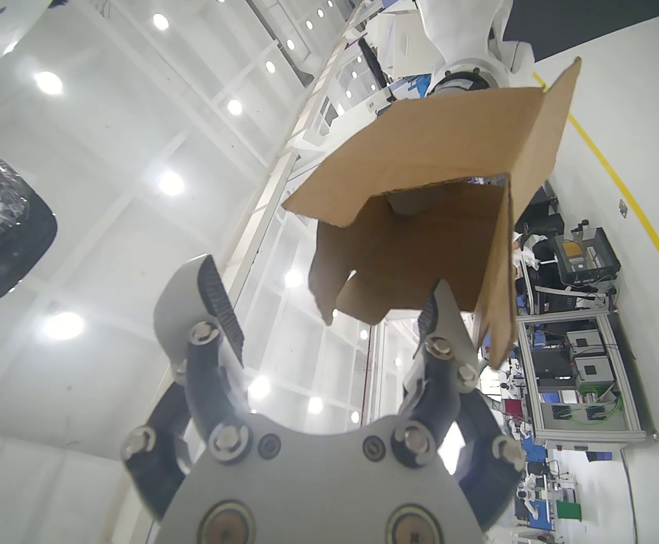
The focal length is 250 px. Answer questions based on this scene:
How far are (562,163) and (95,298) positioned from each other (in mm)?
7752

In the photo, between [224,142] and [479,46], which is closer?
[479,46]

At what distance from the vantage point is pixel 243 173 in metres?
6.884

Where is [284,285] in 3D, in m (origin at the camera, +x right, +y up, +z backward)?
(-1.069, -0.289, -7.226)

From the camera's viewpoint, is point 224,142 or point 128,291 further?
point 224,142

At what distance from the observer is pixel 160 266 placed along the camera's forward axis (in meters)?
5.470

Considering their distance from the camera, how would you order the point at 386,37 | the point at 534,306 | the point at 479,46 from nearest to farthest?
the point at 479,46
the point at 386,37
the point at 534,306

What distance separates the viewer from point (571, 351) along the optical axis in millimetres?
2272

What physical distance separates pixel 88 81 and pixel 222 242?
4.182 metres

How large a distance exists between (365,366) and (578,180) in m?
8.105

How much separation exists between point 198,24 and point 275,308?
777.0 cm

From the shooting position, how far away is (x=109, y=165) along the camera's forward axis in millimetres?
4729

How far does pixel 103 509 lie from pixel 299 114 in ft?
35.942

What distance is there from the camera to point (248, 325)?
628.1 cm

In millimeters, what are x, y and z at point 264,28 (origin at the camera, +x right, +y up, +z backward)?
(-1795, 7720, -7208)

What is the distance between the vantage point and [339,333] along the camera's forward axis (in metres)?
8.547

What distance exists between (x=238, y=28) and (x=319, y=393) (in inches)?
435.52

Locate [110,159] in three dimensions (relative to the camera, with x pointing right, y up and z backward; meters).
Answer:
(-4.300, 2.354, -4.738)

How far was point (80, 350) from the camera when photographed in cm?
433.1

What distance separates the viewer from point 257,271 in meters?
6.498

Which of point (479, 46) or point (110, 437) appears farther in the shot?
point (110, 437)

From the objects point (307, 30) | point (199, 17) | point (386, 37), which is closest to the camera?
point (386, 37)

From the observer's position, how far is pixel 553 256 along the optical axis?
246.9 cm
